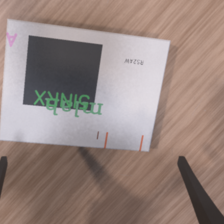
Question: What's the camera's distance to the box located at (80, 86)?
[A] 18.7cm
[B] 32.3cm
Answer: [A]

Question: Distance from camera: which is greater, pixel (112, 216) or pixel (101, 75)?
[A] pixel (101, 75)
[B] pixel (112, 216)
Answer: [B]

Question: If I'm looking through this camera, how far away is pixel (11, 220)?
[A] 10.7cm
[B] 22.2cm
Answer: [B]

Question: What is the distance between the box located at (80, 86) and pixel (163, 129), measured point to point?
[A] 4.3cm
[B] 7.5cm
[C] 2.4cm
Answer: [B]

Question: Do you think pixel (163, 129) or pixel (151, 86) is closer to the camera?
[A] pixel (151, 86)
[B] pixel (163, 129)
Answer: [A]

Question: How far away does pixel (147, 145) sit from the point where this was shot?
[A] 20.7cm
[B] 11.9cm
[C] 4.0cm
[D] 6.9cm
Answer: [A]

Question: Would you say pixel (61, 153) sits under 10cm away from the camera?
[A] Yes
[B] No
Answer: [B]

